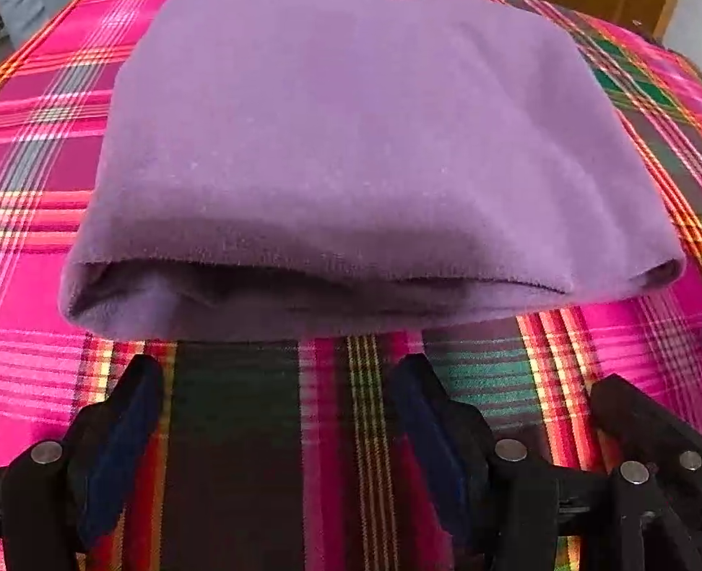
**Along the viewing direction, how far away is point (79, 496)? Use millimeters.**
62 millimeters

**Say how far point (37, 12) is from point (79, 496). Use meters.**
0.814 meters

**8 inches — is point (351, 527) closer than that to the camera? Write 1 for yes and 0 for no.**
1

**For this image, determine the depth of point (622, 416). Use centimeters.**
11.3 centimeters

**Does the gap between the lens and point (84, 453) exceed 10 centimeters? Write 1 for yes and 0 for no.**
0

